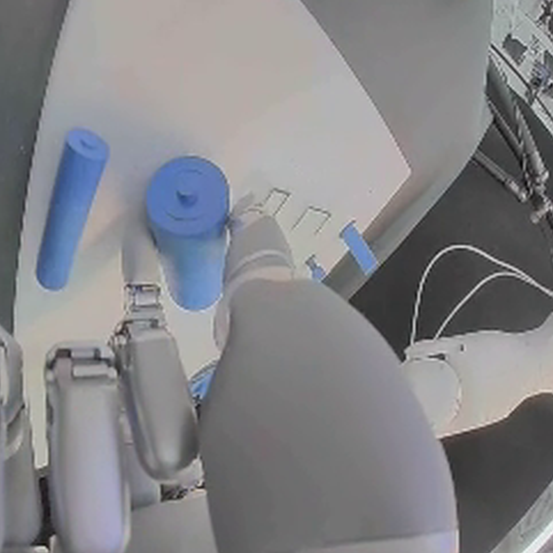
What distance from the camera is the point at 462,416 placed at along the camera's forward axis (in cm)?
37.1

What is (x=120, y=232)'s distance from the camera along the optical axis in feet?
0.41

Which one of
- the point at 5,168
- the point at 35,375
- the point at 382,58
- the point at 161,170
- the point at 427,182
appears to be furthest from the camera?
the point at 427,182

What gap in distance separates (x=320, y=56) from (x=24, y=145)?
12.8 centimetres

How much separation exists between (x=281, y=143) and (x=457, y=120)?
1.149ft

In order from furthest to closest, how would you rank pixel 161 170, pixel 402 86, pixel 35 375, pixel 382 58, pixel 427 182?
pixel 427 182 → pixel 402 86 → pixel 382 58 → pixel 35 375 → pixel 161 170

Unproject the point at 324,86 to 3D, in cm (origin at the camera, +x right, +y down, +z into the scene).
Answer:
(2.7, -7.9, 15.3)

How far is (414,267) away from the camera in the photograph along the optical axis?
78.6 cm

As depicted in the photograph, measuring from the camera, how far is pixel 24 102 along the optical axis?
0.219 ft

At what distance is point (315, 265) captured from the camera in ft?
0.98

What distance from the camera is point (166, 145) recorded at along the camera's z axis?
0.368ft

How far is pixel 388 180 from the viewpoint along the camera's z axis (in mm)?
328

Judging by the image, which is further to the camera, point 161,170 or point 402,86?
point 402,86

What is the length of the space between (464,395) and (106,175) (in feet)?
1.47

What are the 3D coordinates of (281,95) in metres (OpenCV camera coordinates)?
(0.004, -0.067, 0.136)

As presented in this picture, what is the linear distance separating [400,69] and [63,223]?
0.718 feet

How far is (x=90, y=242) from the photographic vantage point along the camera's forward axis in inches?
4.57

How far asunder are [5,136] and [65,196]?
26mm

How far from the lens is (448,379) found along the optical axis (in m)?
0.38

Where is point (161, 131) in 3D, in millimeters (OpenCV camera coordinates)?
(-41, -44, 107)

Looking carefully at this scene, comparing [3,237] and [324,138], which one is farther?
[324,138]

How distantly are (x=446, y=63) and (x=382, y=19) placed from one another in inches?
5.29

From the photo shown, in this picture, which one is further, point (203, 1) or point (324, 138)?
point (324, 138)
